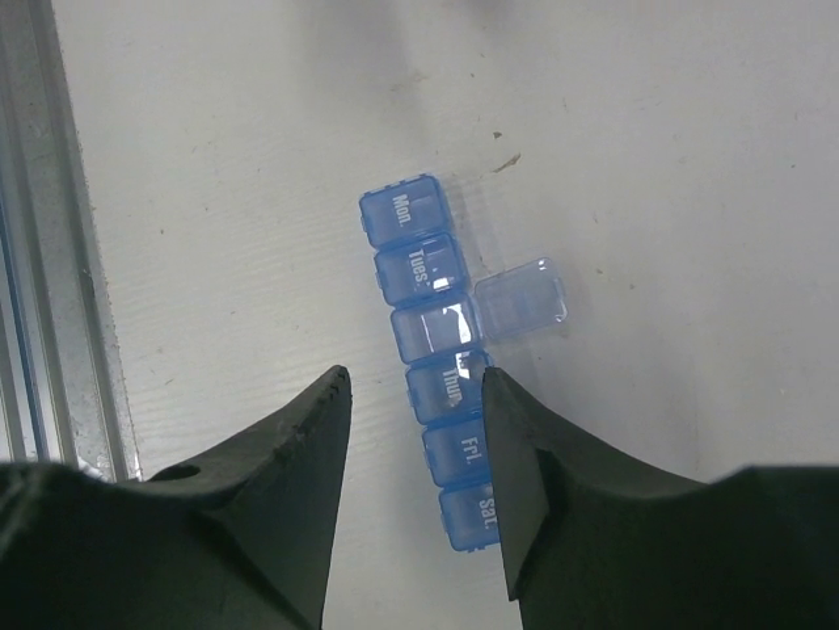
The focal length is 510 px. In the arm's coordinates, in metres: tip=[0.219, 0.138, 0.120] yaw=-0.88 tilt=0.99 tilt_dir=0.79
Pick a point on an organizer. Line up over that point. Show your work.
Organizer: pixel (443, 324)
Going straight down, the gripper lands at: (446, 376)
Gap right in the picture ≈ -0.002 m
Gap up in the picture ≈ 0.023 m
Picture right, in the arm's axes = (cos(yaw), sin(yaw)) = (cos(-0.88), sin(-0.88)) = (0.637, -0.771)
Picture up, in the arm's axes = (-sin(yaw), cos(yaw)) = (0.771, 0.637)
Move = gap right × picture right + gap up × picture up = -0.002 × (0.637, -0.771) + 0.023 × (0.771, 0.637) = (0.016, 0.016) m
Target = tip + move = (0.219, 0.138) + (0.016, 0.016) = (0.235, 0.154) m
Length of the move = √(0.016² + 0.016²) = 0.023 m
Lined up already (within 0.02 m)? 0.023 ≥ 0.02, so no
